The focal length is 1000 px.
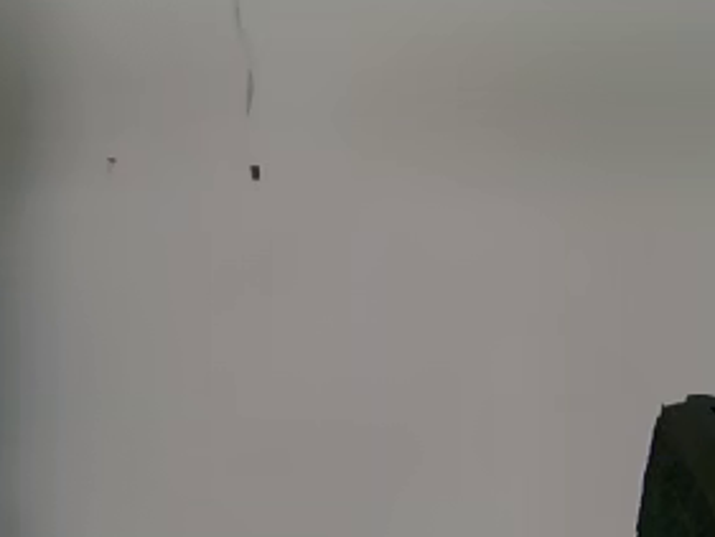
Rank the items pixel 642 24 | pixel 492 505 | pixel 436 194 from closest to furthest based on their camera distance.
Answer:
pixel 492 505 < pixel 436 194 < pixel 642 24

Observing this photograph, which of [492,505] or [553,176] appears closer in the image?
[492,505]

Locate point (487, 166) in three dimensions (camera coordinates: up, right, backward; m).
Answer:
(0.042, 0.054, -0.422)

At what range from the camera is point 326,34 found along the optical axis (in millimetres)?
433

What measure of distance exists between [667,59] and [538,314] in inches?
5.22

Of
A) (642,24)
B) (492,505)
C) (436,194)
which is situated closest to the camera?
(492,505)

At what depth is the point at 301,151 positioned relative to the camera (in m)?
0.417

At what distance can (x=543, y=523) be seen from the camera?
1.248 feet

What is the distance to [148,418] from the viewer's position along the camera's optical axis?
0.380 metres

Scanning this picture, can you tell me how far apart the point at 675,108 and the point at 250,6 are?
0.620 feet

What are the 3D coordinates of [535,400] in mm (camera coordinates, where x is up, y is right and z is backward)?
(-53, 71, -394)

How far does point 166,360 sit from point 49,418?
5.0 cm

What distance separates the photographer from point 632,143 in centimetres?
43.0

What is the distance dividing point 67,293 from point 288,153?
10.6 centimetres

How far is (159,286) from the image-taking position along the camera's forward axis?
396 millimetres

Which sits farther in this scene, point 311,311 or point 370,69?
point 370,69

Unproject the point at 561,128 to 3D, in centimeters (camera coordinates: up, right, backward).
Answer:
(5.9, 8.7, -42.9)

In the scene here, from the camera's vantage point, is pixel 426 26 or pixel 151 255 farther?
pixel 426 26

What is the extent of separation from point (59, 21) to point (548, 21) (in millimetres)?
210

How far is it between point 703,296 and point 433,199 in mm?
119

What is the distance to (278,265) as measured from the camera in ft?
1.319

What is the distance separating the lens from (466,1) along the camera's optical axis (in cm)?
44.3

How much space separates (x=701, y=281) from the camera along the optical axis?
41.4 cm
